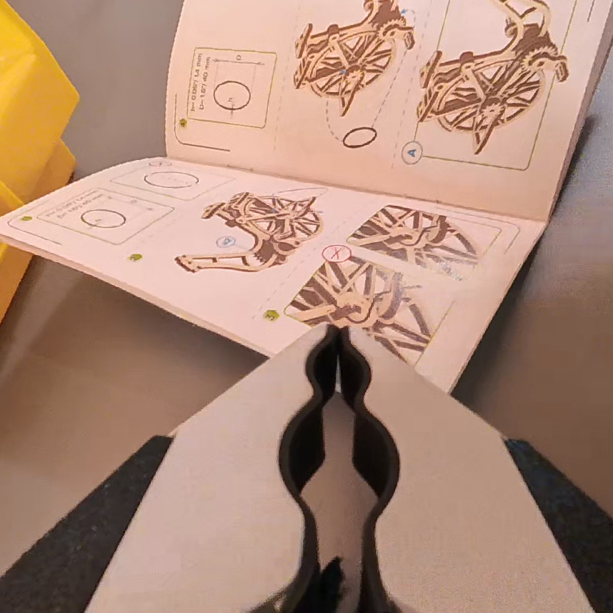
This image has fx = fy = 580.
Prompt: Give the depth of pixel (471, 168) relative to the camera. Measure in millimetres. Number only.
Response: 194

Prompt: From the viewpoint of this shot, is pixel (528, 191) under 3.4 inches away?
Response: No

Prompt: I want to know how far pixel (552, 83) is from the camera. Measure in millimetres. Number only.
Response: 184

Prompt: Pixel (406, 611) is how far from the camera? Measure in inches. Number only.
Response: 2.5

